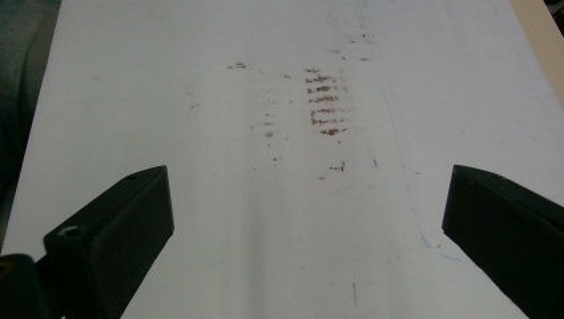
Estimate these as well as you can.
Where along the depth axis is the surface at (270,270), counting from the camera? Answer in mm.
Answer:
208 mm
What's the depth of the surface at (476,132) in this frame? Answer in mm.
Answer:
280 mm
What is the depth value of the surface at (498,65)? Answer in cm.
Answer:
31.7 cm
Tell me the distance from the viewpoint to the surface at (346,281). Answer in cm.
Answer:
21.3 cm
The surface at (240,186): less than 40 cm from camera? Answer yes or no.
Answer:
yes
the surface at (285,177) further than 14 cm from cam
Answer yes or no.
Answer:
yes
